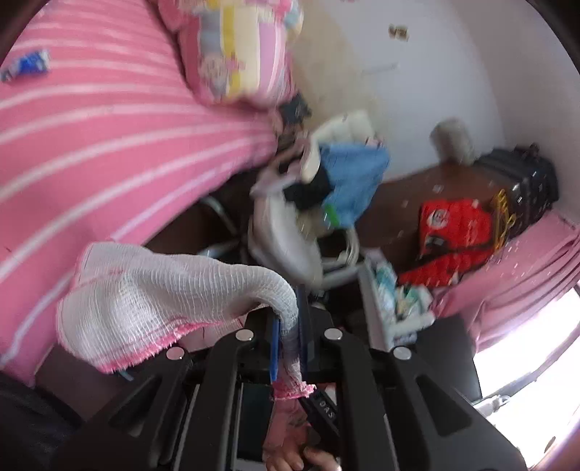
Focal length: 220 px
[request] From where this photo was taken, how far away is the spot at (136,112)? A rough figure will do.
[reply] 0.29 meters
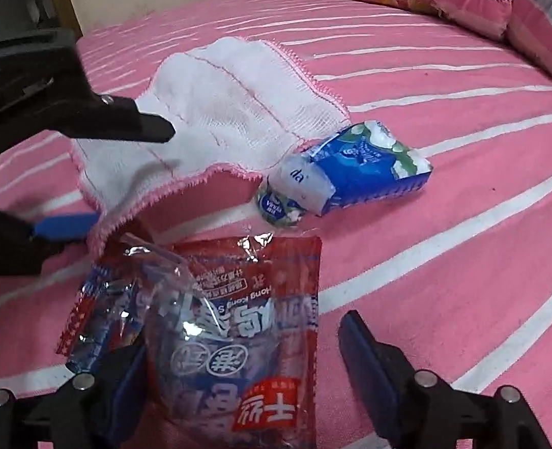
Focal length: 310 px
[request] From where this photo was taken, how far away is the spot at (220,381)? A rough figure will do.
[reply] 0.09 meters
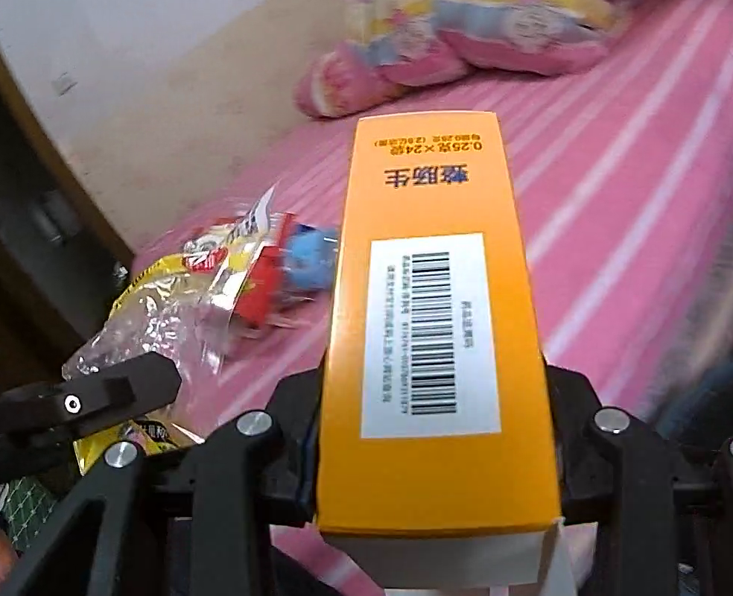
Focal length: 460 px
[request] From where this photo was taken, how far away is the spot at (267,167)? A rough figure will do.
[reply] 1.36 meters
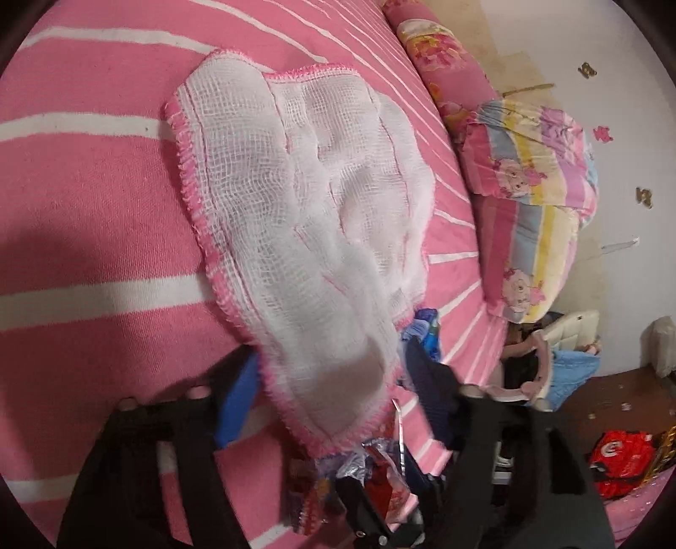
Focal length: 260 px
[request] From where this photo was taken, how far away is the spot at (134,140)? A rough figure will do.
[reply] 0.07 meters
